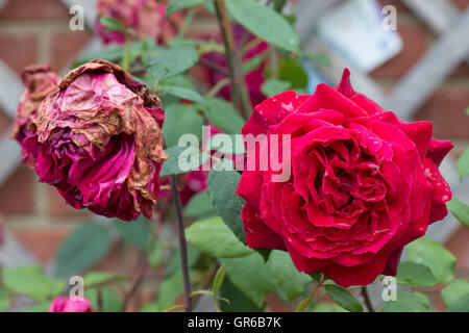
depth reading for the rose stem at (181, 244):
18 in
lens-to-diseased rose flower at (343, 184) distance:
16 in
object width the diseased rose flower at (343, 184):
4 in
